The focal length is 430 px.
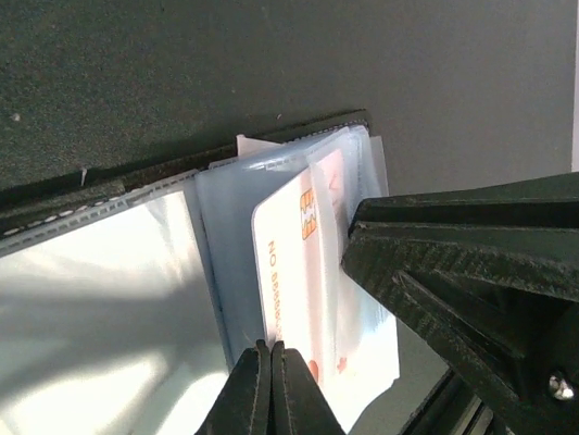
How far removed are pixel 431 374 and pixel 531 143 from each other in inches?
9.41

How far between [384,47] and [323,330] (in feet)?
0.359

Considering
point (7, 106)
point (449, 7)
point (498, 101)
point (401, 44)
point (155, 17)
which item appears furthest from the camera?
point (498, 101)

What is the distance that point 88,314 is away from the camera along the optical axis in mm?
78

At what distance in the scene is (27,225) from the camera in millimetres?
71

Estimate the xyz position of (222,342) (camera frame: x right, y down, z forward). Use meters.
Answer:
(-0.016, 0.029, 0.100)

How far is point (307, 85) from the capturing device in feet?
0.427

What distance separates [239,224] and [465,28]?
7.87 inches

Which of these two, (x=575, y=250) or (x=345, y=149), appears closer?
(x=575, y=250)

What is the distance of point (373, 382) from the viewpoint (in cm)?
14.6

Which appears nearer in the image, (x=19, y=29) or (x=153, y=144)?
(x=19, y=29)

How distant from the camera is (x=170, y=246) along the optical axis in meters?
0.088

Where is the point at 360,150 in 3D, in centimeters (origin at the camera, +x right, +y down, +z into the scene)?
(2.1, -2.0, 12.9)

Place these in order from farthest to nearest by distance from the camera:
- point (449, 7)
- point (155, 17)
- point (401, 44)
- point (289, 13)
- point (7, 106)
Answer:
point (449, 7), point (401, 44), point (289, 13), point (155, 17), point (7, 106)

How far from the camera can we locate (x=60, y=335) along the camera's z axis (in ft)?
0.243

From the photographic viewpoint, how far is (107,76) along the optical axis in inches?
3.20

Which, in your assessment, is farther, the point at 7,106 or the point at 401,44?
the point at 401,44

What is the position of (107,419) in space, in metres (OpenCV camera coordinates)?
(-0.036, 0.040, 0.082)

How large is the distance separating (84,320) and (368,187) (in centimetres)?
9.0

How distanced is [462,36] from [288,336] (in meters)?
0.197

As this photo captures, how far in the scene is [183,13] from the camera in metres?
0.094

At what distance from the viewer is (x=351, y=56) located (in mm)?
147

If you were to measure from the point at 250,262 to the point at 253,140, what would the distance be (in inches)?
1.29
